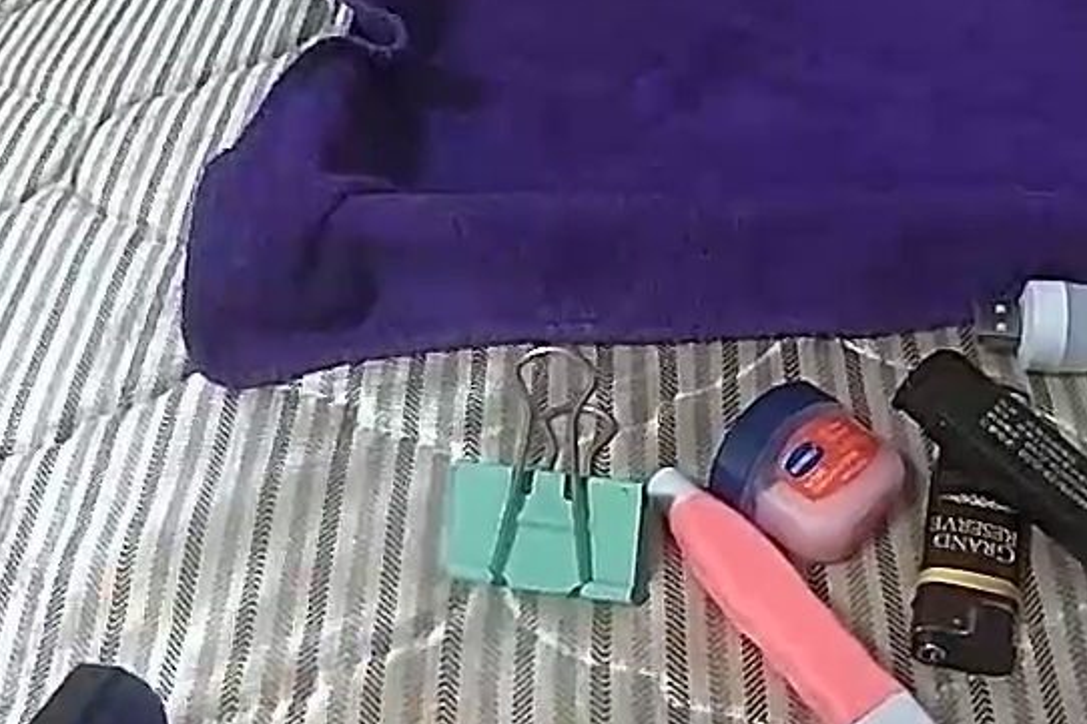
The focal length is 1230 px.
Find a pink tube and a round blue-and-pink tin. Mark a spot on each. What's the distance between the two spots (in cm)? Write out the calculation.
Pink tube: pixel (799, 638), depth: about 24.3 cm
Round blue-and-pink tin: pixel (803, 464), depth: about 26.6 cm
Gap across the image: about 3.3 cm
Depth gap = 26.6 - 24.3 = 2.3 cm
Distance = sqrt(gap across the image^2 + depth gap^2) = sqrt(3.3^2 + 2.3^2) = 4.0 cm
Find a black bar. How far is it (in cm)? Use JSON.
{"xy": [1049, 478], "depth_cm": 26.3}
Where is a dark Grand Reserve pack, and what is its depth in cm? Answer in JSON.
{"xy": [973, 558], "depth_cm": 25.9}
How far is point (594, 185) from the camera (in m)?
0.35
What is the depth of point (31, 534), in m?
0.27
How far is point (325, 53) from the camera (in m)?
0.33
